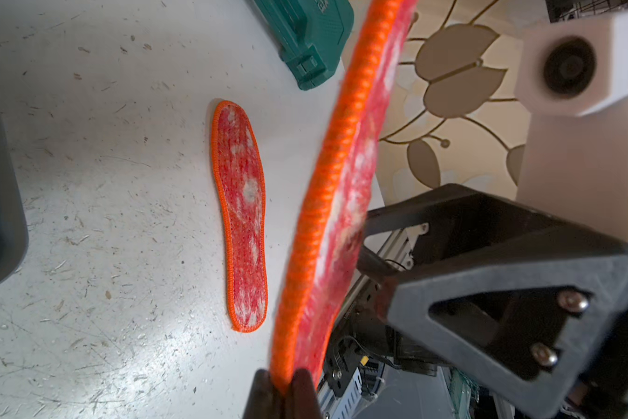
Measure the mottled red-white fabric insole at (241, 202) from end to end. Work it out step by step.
Real size: about 24.2 cm
Opposite edges: (230, 102), (255, 329)
Apparent size = sqrt((255 - 230)^2 + (329 - 102)^2) = 228 px
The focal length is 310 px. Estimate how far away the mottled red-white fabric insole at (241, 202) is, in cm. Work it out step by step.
Distance = focal length * real size / apparent size = 310 * 24.2 / 228 = 32.9 cm
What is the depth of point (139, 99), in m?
0.289
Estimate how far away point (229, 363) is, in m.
0.321
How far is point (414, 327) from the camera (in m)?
0.115
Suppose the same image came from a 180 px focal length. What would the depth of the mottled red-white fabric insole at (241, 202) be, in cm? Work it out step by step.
Distance = focal length * real size / apparent size = 180 * 24.2 / 228 = 19.1 cm
